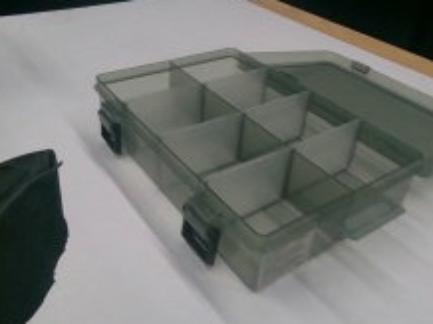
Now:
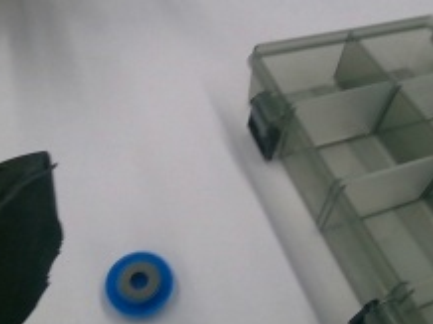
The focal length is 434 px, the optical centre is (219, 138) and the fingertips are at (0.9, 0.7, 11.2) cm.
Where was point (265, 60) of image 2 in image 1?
[108, 86]
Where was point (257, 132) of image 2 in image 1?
[108, 136]
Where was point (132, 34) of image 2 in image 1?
[4, 94]
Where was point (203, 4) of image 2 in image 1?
[65, 71]
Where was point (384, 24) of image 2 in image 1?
[196, 55]
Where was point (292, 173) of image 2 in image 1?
[142, 163]
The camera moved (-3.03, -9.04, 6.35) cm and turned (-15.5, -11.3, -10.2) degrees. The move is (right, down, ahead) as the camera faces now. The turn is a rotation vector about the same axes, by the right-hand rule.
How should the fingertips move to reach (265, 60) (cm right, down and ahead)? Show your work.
Match in image 1: (108, 86)
Lens distortion: small
With the camera's turn undone = (108, 86) rotated by (15.5, 11.3, 10.2) degrees = (213, -49)
Disparity in y = -49 - 60 = -109 px
Pixels from centre = -49 - 138 = -187 px
Depth = (focal length * move down - pixels from centre * move ahead) / disparity = (434 * (-9.04) - (-187) * 6.35) / (-109) = (-3923.36 - (-1187.45)) / (-109) = -2735.91 / (-109) = 25.1 cm
Right of the camera = (x - centre x) * depth / focal length = (265 - 219) * 25.1 / 434 = 2.7 cm
Down from the camera = (y - centre y) * depth / focal length = (60 - 138) * 25.1 / 434 = -4.5 cm
Offset = (right, down, depth) - fingertips = (2.7, -4.5, 25.1) - (0.9, 0.7, 11.2) = (1.8, -5.2, 13.9) cm
If I closed now, would that point be between the fingertips? no
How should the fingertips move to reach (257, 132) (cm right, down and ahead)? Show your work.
Match in image 1: (108, 136)
Lens distortion: small
With the camera's turn undone = (108, 136) rotated by (15.5, 11.3, 10.2) degrees = (206, 5)
Disparity in y = 5 - 132 = -127 px
Pixels from centre = 5 - 138 = -133 px
Depth = (focal length * move down - pixels from centre * move ahead) / disparity = (434 * (-9.04) - (-133) * 6.35) / (-127) = (-3923.36 - (-844.55)) / (-127) = -3078.81 / (-127) = 24.2 cm
Right of the camera = (x - centre x) * depth / focal length = (257 - 219) * 24.2 / 434 = 2.1 cm
Down from the camera = (y - centre y) * depth / focal length = (132 - 138) * 24.2 / 434 = -0.3 cm
Offset = (right, down, depth) - fingertips = (2.1, -0.3, 24.2) - (0.9, 0.7, 11.2) = (1.2, -1.0, 13.0) cm
If I closed now, would that point be between the fingertips? no
